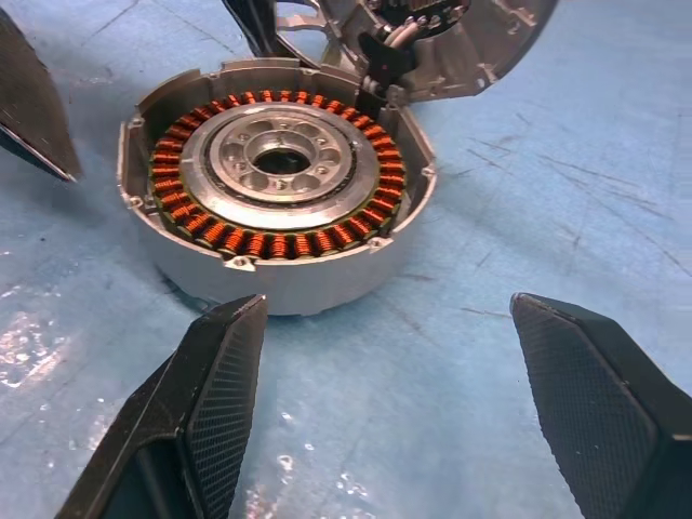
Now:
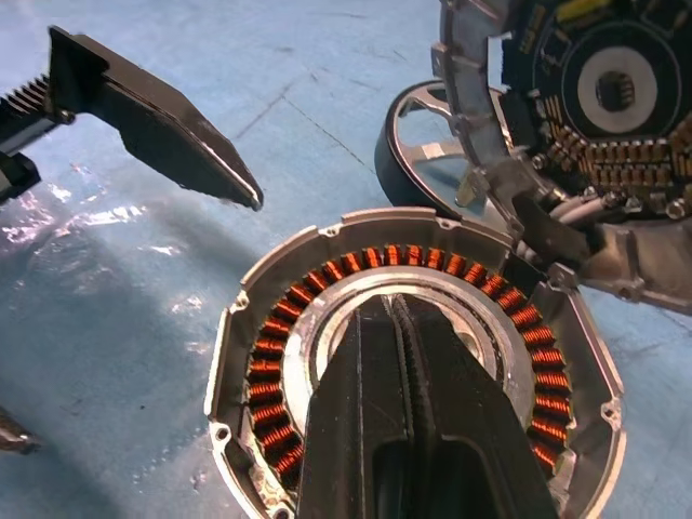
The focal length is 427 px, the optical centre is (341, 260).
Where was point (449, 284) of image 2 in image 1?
[314, 111]
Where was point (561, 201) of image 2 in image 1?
[390, 32]
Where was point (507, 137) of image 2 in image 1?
out of view
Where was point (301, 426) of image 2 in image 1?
[203, 202]
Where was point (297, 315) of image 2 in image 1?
[188, 135]
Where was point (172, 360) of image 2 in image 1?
[68, 202]
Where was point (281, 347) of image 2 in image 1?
[178, 156]
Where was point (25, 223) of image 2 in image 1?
out of view
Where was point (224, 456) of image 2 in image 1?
[140, 216]
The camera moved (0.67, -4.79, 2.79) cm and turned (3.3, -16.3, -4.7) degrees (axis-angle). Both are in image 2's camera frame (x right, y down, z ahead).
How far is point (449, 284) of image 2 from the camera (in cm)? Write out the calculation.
Same point in image 1: (314, 111)
Lens distortion: small
With the camera's turn undone = (314, 111) rotated by (-3.3, 16.3, 4.7) degrees = (448, 138)
Parallax in y = 138 − 284 = -146 px
Pixels from centre = 138 − 260 = -122 px
Depth = (focal length × move down − pixels from centre × move ahead) ÷ parallax = (427 × (-4.79) − (-122) × 2.79) ÷ (-146) = (-2045.33 − (-340.38)) ÷ (-146) = -1704.95 ÷ (-146) = 11.7 cm
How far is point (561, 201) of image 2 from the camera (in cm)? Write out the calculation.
Same point in image 1: (390, 32)
Lens distortion: small
With the camera's turn undone = (390, 32) rotated by (-3.3, 16.3, 4.7) degrees = (537, 56)
Parallax in y = 56 − 201 = -145 px
Pixels from centre = 56 − 260 = -204 px
Depth = (focal length × move down − pixels from centre × move ahead) ÷ parallax = (427 × (-4.79) − (-204) × 2.79) ÷ (-145) = (-2045.33 − (-569.16)) ÷ (-145) = -1476.17 ÷ (-145) = 10.2 cm
